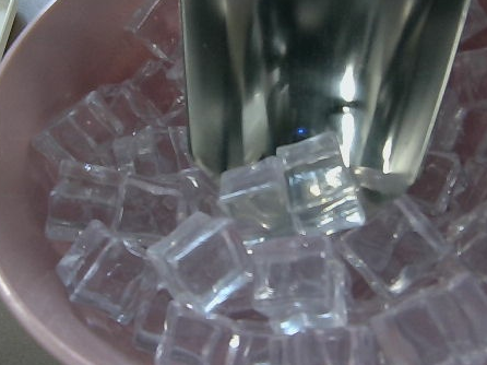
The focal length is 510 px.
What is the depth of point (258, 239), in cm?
16.6
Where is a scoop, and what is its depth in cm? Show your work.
Pixel: (325, 23)
Endpoints: (182, 33), (461, 33)
Apparent span = 461 − 182 = 279 px
True span ≈ 9.0 cm
Distance = focal length × true span ÷ apparent span = 510 × 9.0 ÷ 279 = 16.5 cm
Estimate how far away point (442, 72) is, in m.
0.156
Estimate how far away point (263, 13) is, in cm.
16.6
